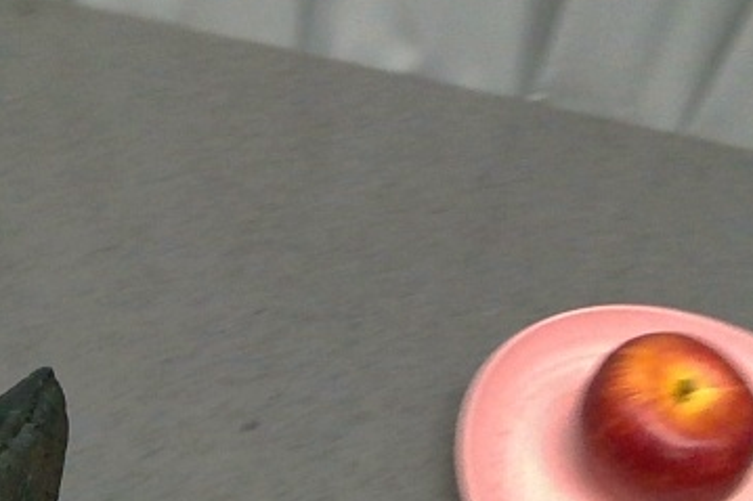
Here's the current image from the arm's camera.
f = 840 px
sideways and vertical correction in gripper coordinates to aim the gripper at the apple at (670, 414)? right by 135 mm, then down by 173 mm
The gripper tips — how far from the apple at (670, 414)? approx. 293 mm
